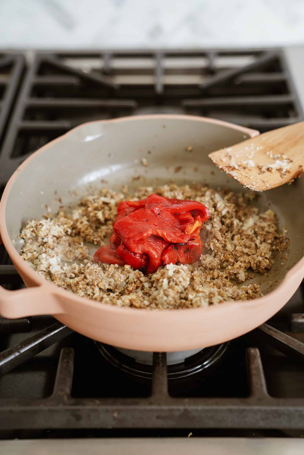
* **measured depth of the burner ring under pan at <173, 360>:** 44.2 cm
